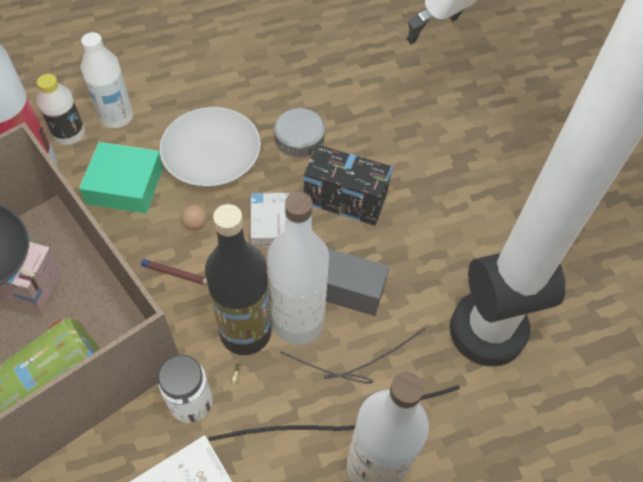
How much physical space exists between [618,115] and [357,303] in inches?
19.77

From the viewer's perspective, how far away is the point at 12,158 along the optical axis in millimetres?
992

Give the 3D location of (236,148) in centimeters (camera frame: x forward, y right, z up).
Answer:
(116.6, -14.5, 15.6)

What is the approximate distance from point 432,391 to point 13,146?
0.69m

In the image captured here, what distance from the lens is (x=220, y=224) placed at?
73.4 centimetres

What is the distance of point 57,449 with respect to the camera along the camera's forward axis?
2.926ft

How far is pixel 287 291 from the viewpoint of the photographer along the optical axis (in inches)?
33.56

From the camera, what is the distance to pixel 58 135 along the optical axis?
114.6cm

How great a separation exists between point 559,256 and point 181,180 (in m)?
0.59

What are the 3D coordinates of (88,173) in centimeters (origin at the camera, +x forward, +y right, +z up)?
(108.0, -37.1, 10.7)

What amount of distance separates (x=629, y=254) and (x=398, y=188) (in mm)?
364

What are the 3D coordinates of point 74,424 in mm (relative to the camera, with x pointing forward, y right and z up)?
(872, -319, -237)

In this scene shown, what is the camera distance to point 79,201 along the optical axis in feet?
2.96

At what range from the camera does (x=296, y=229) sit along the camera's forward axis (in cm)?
76.9

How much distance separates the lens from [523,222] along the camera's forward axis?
74.9cm

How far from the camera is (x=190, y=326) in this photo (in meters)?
1.00
